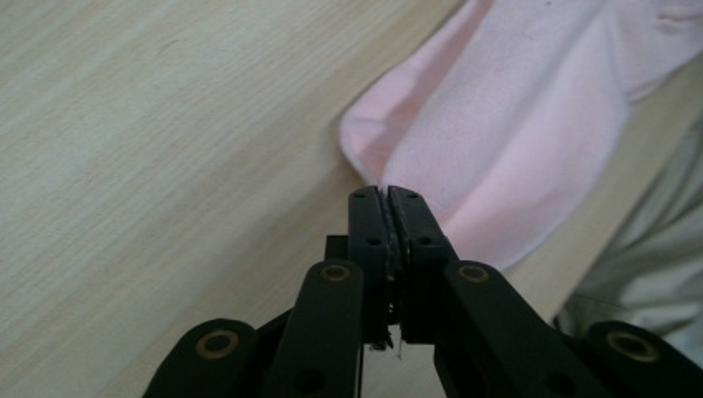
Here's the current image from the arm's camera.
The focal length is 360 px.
Input: Seen from the camera, which is farther off, point [95, 77] or point [614, 171]?
Output: point [614, 171]
Input: Distance from camera to the sock @ [516, 125]: does it exceed 200 millimeters?
Output: No
Input: What's the distance to point [468, 87] from the camera position in millimetres?
Output: 124
Input: depth from camera for point [237, 141]
(Unit: millimetres)
Output: 130
Input: What's the 3D distance point [272, 282] to the sock @ [516, 125] in millimetres?
Output: 103
Input: How far is point [95, 77] to point [511, 173] in millimetres?
Output: 148
Input: Determine the distance from point [614, 171] to point [181, 262]. (Unit: millimetres)
Output: 187
